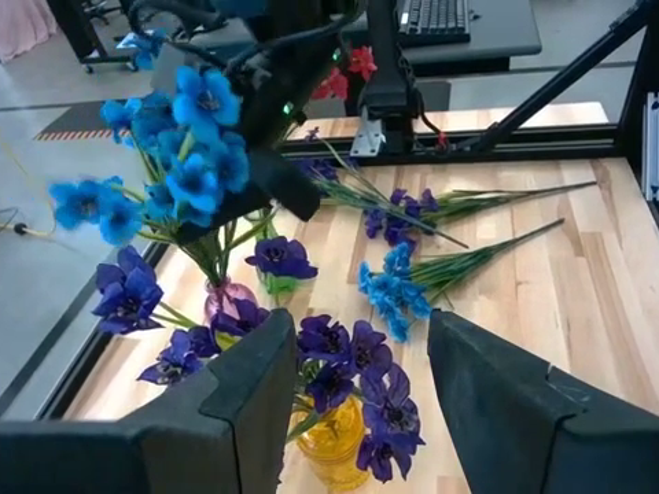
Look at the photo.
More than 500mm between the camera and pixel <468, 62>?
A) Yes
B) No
A) Yes
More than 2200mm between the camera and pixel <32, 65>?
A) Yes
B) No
A) Yes
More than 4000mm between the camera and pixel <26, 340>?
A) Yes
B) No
B) No
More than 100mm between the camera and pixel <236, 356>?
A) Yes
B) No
B) No
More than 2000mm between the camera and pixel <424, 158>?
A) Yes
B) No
B) No
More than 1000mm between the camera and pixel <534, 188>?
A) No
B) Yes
A) No
